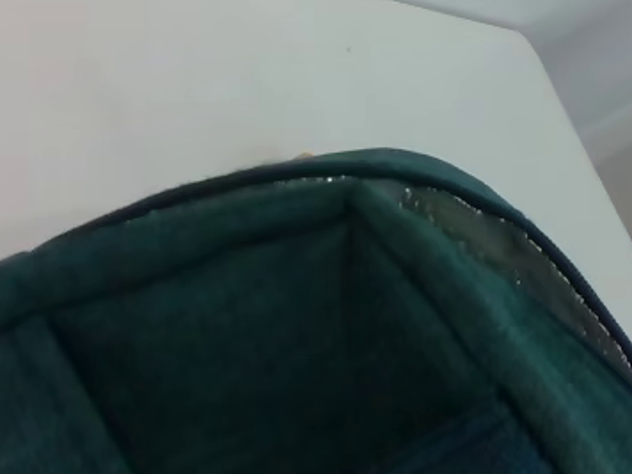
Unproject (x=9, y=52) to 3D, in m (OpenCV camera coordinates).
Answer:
(-0.121, -0.073, 0.437)

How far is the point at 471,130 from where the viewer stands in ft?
2.477

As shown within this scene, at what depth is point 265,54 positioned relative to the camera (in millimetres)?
588

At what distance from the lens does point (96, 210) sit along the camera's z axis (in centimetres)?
43.5

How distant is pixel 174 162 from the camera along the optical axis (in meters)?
0.488

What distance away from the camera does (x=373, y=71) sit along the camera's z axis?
67.9 cm

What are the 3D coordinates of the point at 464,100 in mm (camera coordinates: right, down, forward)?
(106, -98, 769)

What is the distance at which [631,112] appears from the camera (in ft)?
4.432

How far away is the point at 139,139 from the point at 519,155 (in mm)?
402

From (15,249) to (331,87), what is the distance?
27.7 centimetres

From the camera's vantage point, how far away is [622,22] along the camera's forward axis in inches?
39.32

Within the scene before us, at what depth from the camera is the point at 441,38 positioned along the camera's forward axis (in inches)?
30.76

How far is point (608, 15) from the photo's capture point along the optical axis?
0.967 meters

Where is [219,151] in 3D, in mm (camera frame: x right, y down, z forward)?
(-46, -41, 517)

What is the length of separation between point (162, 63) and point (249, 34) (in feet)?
0.277
